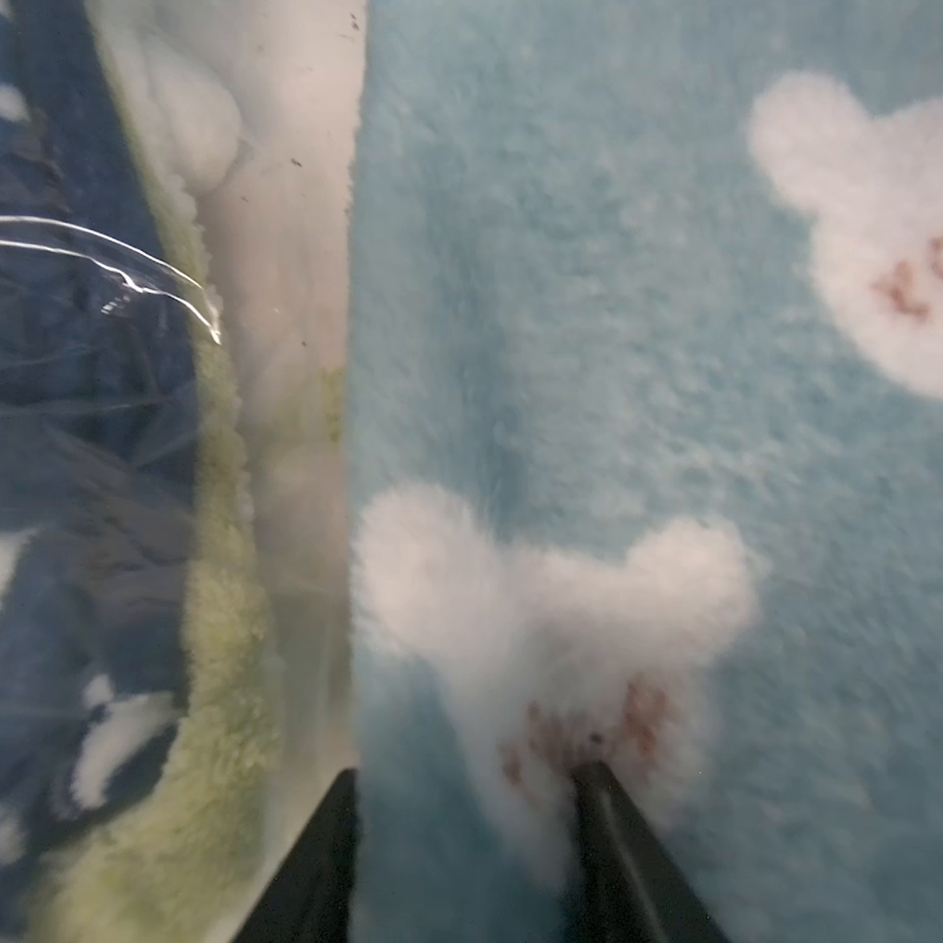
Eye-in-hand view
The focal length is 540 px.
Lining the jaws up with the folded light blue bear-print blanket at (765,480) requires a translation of 0.052 m to the right and 0.046 m up.
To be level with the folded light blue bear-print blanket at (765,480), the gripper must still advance 0.021 m.
